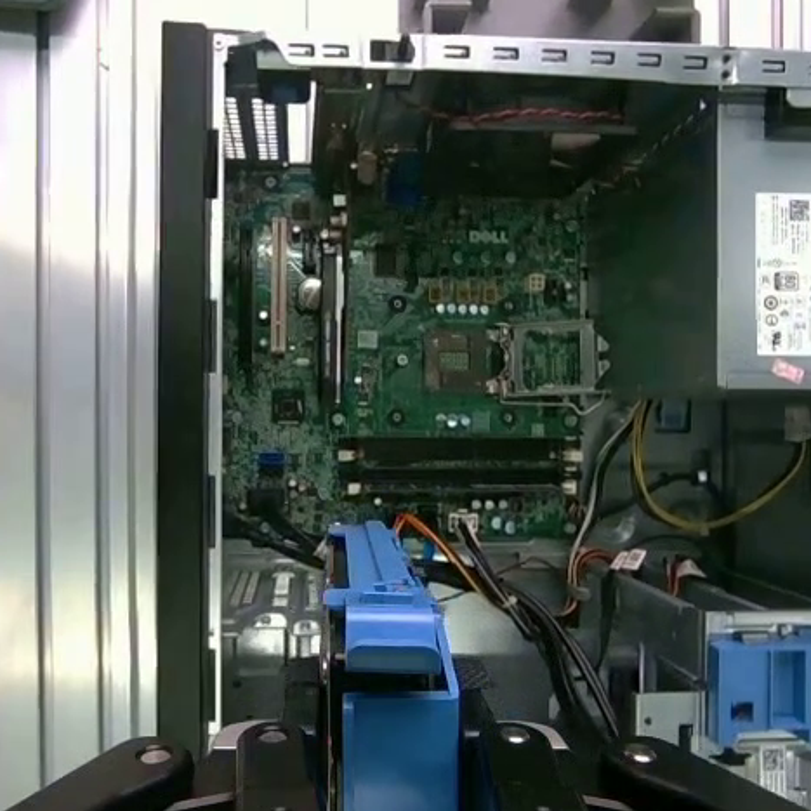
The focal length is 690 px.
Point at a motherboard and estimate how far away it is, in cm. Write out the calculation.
Location: (412, 356)
Edges: (404, 511), (415, 200)
Apparent size = √((415 − 404)² + (511 − 200)²) = 311 px
True size ≈ 20.8 cm
Depth = focal length × true size / apparent size = 690 × 20.8 / 311 = 46.1 cm
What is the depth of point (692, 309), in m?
0.347
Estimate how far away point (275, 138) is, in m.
0.411
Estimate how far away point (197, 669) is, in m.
0.296
